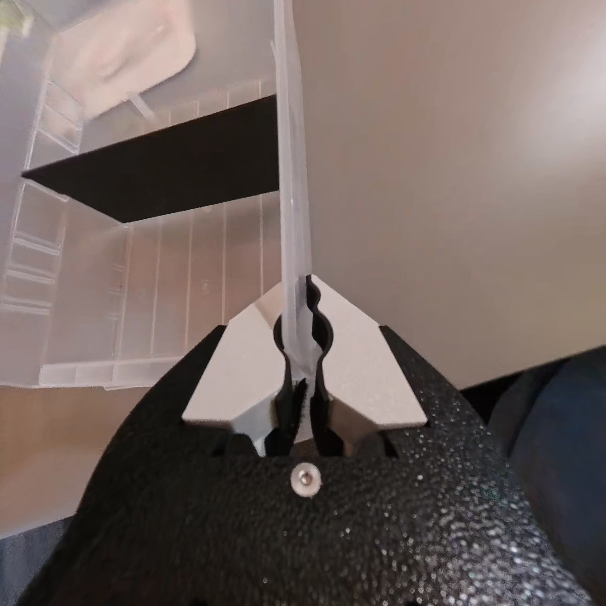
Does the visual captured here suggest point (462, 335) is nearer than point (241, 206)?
Yes

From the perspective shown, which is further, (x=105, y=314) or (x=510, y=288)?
(x=105, y=314)

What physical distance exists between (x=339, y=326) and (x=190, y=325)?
0.17m

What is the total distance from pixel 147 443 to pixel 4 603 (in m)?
1.93

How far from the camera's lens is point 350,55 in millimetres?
229

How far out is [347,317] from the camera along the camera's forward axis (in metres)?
0.10

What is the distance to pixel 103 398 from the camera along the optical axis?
23.3 centimetres

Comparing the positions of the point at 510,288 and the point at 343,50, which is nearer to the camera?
the point at 510,288

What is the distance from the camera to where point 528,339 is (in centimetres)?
16.0

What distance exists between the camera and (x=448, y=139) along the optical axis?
0.19 meters

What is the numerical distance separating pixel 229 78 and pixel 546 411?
43.2 cm

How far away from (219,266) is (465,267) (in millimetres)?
192

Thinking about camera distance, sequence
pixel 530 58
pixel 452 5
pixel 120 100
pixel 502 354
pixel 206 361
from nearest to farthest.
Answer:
pixel 206 361, pixel 502 354, pixel 530 58, pixel 452 5, pixel 120 100

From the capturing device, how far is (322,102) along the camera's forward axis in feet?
0.75

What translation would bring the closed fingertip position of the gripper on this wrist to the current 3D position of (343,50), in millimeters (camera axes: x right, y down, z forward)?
(37, -215, 80)

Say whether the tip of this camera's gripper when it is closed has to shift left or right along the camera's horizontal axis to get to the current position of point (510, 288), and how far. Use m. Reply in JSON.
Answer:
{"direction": "right", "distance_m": 0.136}

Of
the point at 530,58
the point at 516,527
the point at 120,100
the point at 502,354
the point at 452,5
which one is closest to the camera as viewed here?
the point at 516,527

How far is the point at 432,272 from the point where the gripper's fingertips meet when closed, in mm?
97

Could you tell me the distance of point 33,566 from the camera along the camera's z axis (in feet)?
3.50

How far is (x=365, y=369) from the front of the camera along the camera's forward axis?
0.08 meters

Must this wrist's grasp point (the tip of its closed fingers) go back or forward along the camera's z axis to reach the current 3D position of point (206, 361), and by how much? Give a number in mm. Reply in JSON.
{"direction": "back", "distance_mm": 72}

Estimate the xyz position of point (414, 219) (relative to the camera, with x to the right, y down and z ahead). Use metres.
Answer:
(0.084, -0.062, 0.190)

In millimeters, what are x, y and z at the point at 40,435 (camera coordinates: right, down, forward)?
(-251, 126, 243)

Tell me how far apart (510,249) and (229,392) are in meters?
0.20

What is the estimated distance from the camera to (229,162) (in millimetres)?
186

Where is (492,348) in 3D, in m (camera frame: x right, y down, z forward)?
(0.122, 0.029, 0.164)

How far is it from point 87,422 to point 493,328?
1.116 ft
